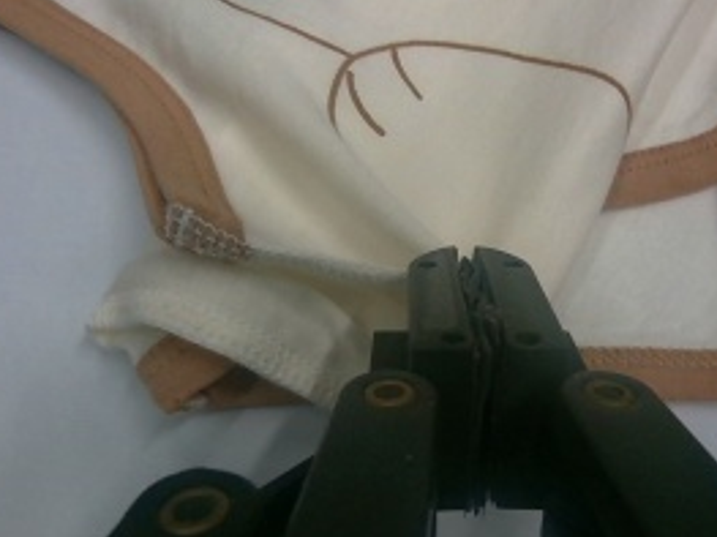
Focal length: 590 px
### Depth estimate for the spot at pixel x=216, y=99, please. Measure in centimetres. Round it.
12 cm

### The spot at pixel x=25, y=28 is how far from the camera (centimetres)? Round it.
14 cm

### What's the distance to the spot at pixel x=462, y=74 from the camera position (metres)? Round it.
0.12 m

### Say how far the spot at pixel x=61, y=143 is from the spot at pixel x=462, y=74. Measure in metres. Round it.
0.09 m

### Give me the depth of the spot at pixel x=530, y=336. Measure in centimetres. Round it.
8 cm

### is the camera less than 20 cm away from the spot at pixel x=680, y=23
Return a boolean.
True

